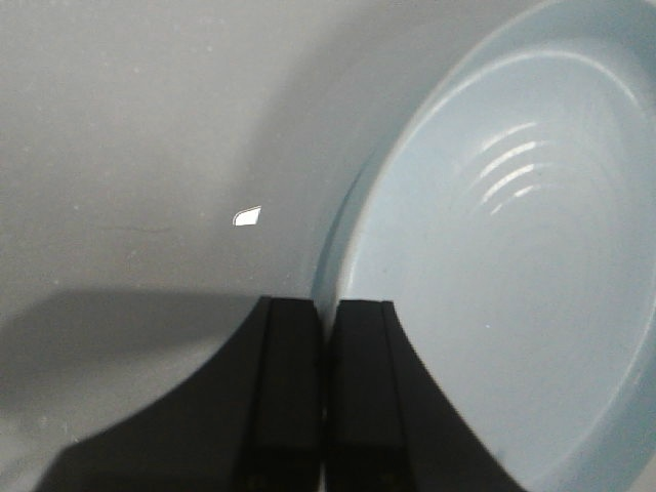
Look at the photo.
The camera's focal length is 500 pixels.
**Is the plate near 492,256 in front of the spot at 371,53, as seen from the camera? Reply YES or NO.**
NO.

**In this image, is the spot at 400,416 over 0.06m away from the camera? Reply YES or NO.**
YES.

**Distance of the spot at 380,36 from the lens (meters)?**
0.133m.

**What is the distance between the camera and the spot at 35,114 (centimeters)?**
About 10.1cm.

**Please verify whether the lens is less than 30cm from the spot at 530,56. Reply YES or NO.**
YES.

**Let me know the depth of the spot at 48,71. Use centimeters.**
The depth is 10.0cm.

